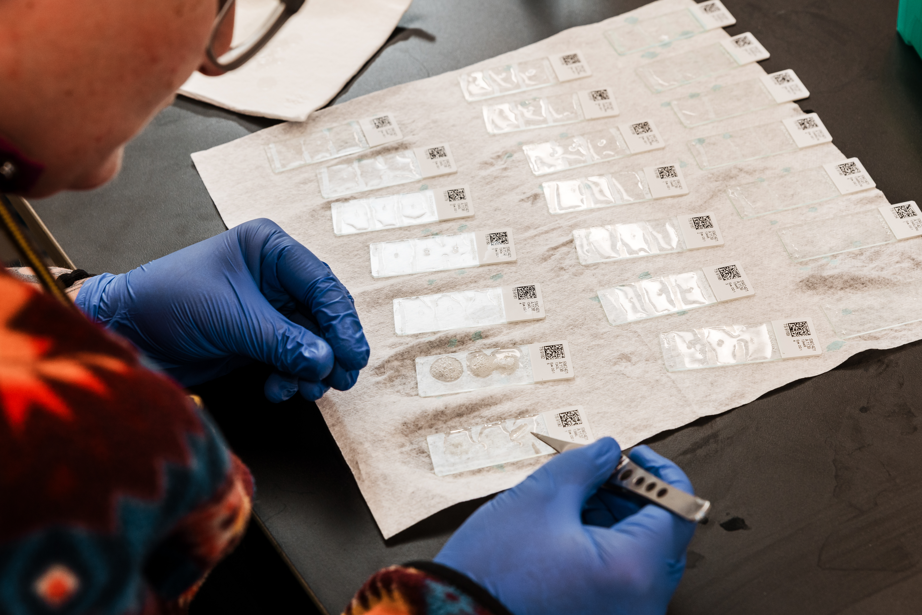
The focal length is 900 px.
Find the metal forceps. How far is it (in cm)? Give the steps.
Position in the image: (643, 485)
Edge pixels: (533, 431), (706, 514)
Span in the image = √((706 − 533)² + (514 − 431)²) = 192 px
Real span ≈ 8.1 cm
Depth = focal length × real span ÷ span in the image = 900 × 8.1 ÷ 192 = 38.0 cm
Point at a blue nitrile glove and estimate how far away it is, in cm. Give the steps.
Position in the image: (239, 312)
Edge pixels: (81, 288), (363, 335)
Span in the image = √((363 − 81)² + (335 − 288)²) = 286 px
Real span ≈ 14.7 cm
Depth = focal length × real span ÷ span in the image = 900 × 14.7 ÷ 286 = 46.3 cm
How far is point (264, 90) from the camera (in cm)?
60.2
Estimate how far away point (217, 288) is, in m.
0.46
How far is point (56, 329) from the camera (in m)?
0.25
